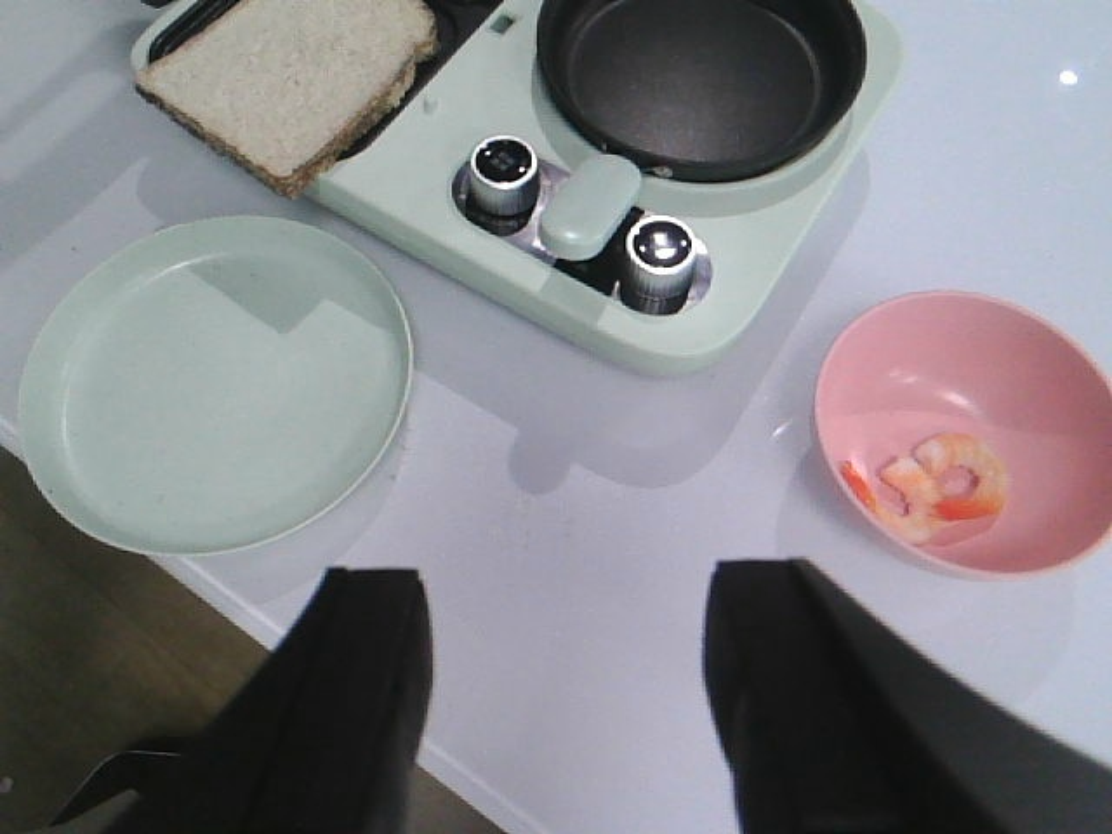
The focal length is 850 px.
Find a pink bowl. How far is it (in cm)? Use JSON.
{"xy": [932, 364], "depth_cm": 41.4}
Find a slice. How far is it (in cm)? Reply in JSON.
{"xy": [284, 82], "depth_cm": 42.7}
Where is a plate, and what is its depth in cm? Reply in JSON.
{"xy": [214, 390], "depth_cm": 42.8}
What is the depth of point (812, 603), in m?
0.101
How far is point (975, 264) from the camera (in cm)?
47.3
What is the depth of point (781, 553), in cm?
40.2
